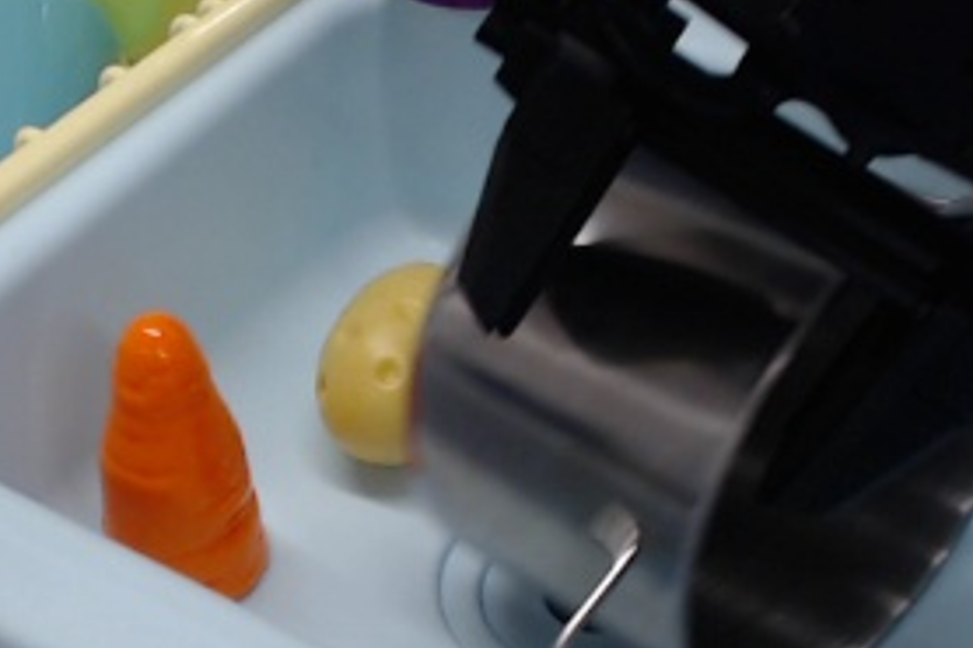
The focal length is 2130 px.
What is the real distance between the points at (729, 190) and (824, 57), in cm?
2.9
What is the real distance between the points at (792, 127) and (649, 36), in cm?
2.4
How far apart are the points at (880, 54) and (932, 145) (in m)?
0.014
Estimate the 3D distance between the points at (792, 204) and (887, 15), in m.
0.035
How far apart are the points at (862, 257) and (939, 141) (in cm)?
2.6
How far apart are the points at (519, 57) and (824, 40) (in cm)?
4.5
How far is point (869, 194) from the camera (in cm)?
29.7
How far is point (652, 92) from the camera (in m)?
0.296
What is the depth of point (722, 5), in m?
0.279
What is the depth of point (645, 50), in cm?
29.9
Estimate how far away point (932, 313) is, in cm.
30.2
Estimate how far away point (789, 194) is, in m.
0.298
